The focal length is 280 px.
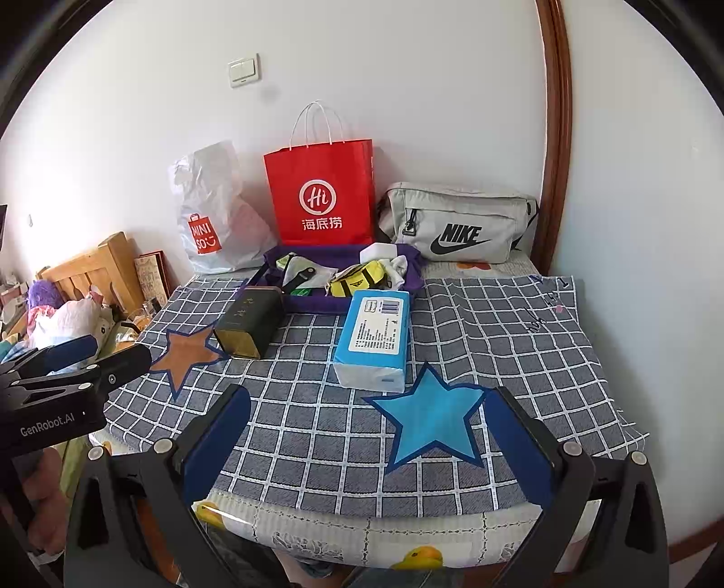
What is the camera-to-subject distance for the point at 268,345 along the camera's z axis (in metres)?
0.448

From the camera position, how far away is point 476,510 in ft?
0.734

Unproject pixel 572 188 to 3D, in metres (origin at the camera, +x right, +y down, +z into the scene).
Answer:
(0.530, -0.308, 0.528)

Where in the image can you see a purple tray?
(312, 305)

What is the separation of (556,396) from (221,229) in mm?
715

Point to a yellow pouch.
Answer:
(357, 283)

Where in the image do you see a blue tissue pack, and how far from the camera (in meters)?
(375, 337), 0.367 meters

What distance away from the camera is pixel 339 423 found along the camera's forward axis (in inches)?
12.86

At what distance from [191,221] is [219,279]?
16.5cm

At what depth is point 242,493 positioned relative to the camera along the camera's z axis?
0.247 metres

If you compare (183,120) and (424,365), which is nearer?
(424,365)

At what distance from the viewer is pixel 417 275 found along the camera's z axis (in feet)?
1.761

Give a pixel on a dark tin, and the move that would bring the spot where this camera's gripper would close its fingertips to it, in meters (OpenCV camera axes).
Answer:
(249, 324), offset (-0.183, -0.012, 0.270)

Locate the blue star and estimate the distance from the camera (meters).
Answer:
[430,419], 0.320 meters

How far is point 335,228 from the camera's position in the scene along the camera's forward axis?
2.066 ft

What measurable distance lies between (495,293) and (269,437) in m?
0.480

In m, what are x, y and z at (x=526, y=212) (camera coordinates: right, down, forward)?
(0.388, -0.234, 0.575)

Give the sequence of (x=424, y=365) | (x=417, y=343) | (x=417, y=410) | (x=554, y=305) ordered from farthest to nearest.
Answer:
(x=554, y=305) > (x=417, y=343) > (x=424, y=365) > (x=417, y=410)

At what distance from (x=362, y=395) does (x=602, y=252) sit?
59.3cm

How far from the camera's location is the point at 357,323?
393 mm

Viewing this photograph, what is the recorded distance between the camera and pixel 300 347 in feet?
1.436

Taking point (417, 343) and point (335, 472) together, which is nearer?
point (335, 472)
